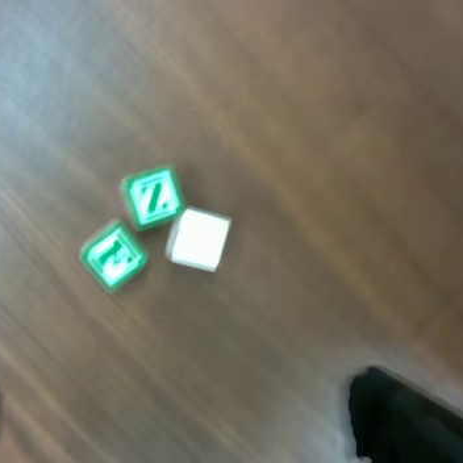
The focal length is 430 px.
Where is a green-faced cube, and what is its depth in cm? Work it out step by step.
Position in the image: (113, 255)
Opposite edges: (96, 235), (131, 277)
Span in pixels = sqrt((131 - 96)^2 + (277 - 235)^2) = 55 px
Real span ≈ 3.2 cm
Distance from the camera = focal length * real span / span in pixels = 430 * 3.2 / 55 = 25.0 cm
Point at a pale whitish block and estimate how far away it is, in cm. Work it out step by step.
Position in the image: (200, 228)
Opposite edges: (189, 266), (204, 210)
Span in pixels = sqrt((204 - 189)^2 + (266 - 210)^2) = 58 px
Real span ≈ 3.5 cm
Distance from the camera = focal length * real span / span in pixels = 430 * 3.5 / 58 = 25.9 cm
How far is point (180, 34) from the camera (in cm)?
27.5
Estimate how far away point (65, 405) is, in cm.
28.7
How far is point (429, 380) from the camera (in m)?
0.34
